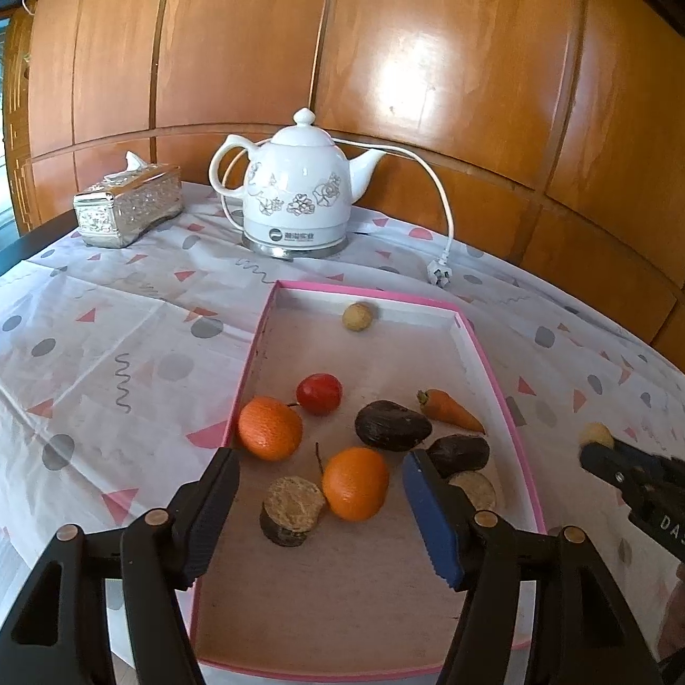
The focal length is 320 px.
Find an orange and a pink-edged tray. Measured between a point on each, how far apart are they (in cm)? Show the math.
Orange: pixel (355, 479), depth ≈ 15.4 cm
Pink-edged tray: pixel (355, 603), depth ≈ 13.6 cm
Offset across the image ≈ 6.7 cm
Depth offset = 15.4 − 13.6 = 1.8 cm
Distance = √(offset across the image² + depth offset²) = √(6.7² + 1.8²) = 6.9 cm
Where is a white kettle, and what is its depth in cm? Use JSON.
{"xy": [300, 188], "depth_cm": 34.0}
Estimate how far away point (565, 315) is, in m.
0.409
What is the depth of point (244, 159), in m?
0.499
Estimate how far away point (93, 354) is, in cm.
24.3
